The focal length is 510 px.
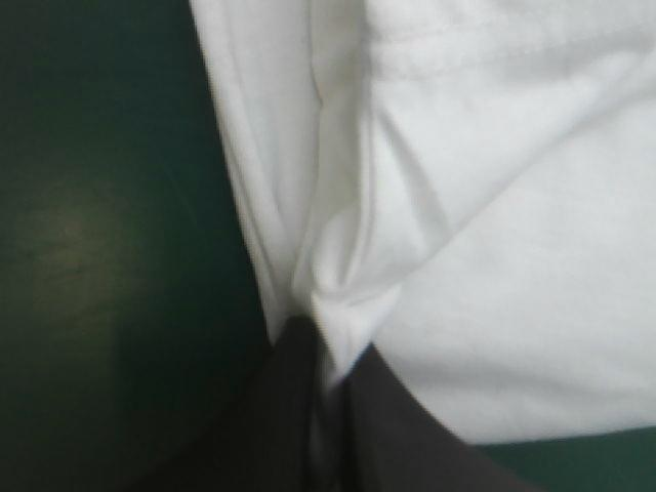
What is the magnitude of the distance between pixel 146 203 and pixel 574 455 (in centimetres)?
11.8

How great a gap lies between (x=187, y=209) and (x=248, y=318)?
0.028 metres

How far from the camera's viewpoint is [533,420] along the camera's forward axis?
123 mm

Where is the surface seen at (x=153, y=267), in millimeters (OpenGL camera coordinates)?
(-37, -10, -111)

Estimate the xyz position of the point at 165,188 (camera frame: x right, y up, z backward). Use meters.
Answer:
(-0.034, 0.007, -0.109)

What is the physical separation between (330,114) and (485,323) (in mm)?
60

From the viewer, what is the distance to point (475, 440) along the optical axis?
123mm

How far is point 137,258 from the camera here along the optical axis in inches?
4.37

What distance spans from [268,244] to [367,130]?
0.033 m

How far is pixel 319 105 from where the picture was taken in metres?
0.113

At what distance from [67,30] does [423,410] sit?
0.326ft

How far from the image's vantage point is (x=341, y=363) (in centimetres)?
9.4

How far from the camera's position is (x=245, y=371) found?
11.7 cm

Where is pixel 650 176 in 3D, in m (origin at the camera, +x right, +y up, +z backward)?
(0.078, 0.011, -0.123)

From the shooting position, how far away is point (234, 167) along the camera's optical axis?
4.31 inches

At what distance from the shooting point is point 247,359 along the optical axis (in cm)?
11.6

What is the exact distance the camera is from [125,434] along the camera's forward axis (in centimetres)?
11.7

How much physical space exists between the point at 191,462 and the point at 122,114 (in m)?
0.073
